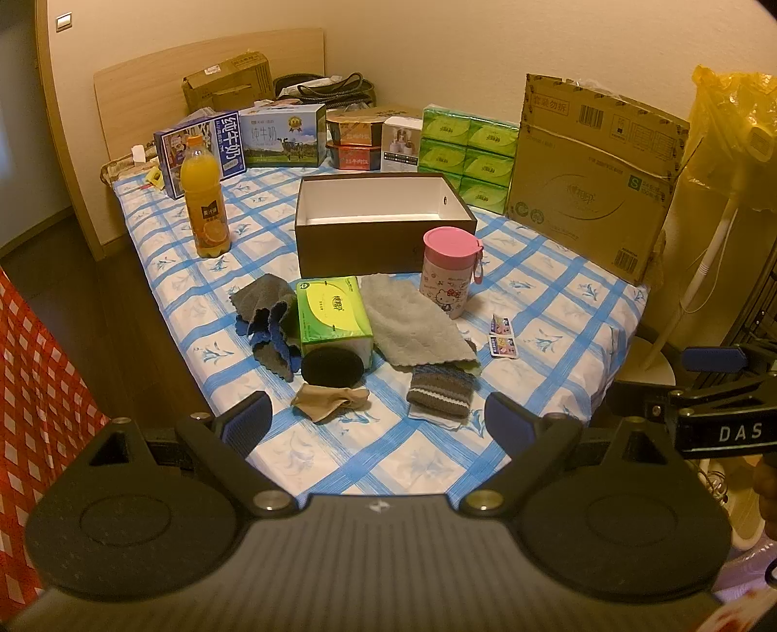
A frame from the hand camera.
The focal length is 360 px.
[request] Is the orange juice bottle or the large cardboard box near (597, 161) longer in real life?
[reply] the large cardboard box
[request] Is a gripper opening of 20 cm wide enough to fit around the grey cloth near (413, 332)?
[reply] yes
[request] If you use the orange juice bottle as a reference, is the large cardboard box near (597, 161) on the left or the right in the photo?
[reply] right
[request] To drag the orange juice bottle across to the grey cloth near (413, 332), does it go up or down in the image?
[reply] down
